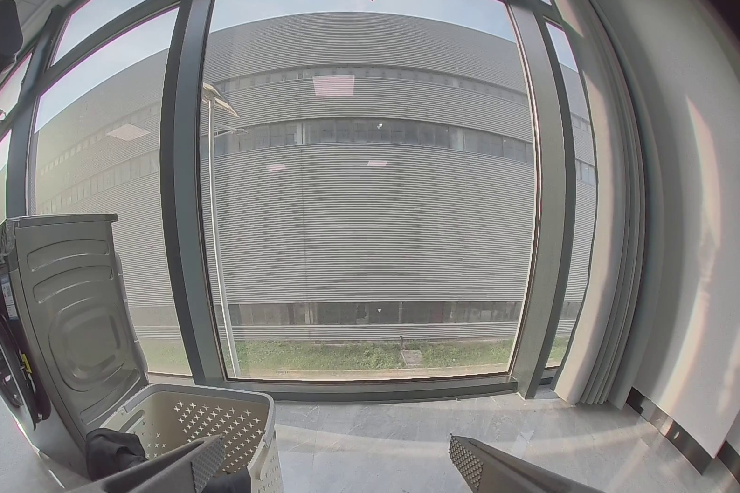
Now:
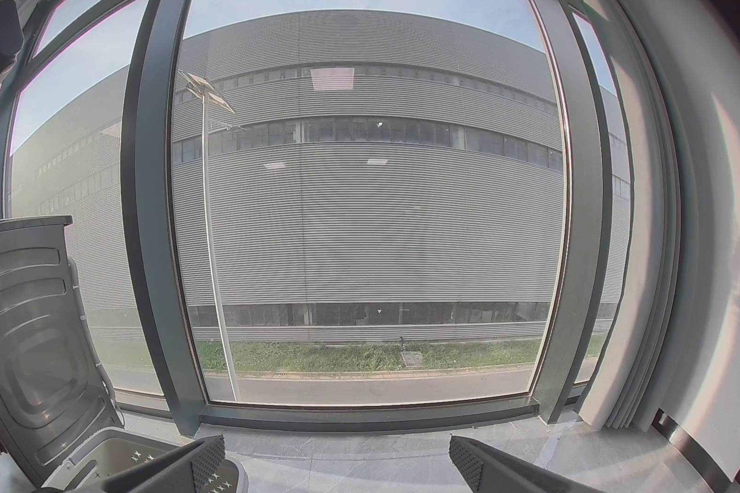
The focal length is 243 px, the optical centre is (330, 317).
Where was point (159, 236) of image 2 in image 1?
[191, 234]
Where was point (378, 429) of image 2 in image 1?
[374, 399]
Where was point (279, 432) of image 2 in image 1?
[288, 403]
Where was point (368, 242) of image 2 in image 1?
[364, 241]
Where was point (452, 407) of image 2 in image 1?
[438, 383]
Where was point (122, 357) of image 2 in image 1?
[148, 341]
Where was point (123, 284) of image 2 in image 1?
[153, 275]
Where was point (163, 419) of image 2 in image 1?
hidden
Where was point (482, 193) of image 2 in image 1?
[459, 200]
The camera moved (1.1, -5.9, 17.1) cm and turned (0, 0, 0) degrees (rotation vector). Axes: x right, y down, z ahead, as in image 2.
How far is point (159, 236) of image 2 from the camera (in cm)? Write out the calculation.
Same point in image 1: (191, 234)
Lens distortion: too large to triangulate
Estimated depth ≈ 64.9 cm
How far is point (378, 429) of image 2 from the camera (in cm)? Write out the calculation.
Same point in image 1: (374, 399)
Lens distortion: too large to triangulate
Estimated depth ≈ 84.6 cm
